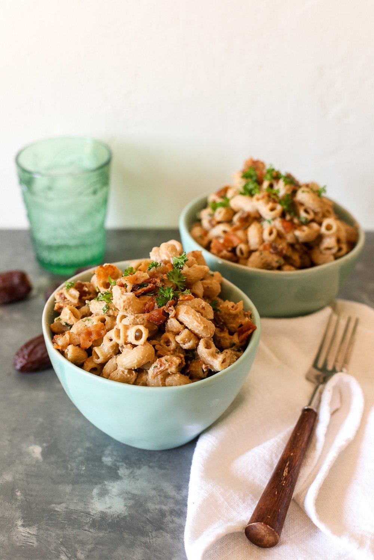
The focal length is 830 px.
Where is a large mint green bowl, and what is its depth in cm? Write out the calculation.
Position in the image: (153, 402)
Opposite edges: (69, 395), (240, 387)
Apparent span = √((240 - 69)² + (395 - 387)²) = 171 px
Actual span ≈ 10.6 cm
Depth = focal length × actual span / apparent span = 830 × 10.6 / 171 = 51.5 cm
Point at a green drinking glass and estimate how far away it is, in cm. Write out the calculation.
Position in the image: (66, 200)
Opposite edges: (63, 137), (70, 275)
Apparent span = √((70 - 63)² + (275 - 137)²) = 138 px
Actual span ≈ 12.5 cm
Depth = focal length × actual span / apparent span = 830 × 12.5 / 138 = 75.2 cm
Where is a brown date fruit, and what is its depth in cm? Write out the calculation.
Position in the image: (32, 356)
Opposite edges: (18, 370), (45, 344)
Apparent span = √((45 - 18)² + (370 - 344)²) = 37 px
Actual span ≈ 2.8 cm
Depth = focal length × actual span / apparent span = 830 × 2.8 / 37 = 62.8 cm
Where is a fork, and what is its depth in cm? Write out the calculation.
Position in the image: (299, 439)
Opposite edges: (258, 545), (349, 317)
Apparent span = √((349 - 258)² + (545 - 317)²) = 245 px
Actual span ≈ 15.4 cm
Depth = focal length × actual span / apparent span = 830 × 15.4 / 245 = 52.2 cm
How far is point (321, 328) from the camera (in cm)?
66.0
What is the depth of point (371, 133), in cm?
77.5
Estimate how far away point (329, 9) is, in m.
0.704
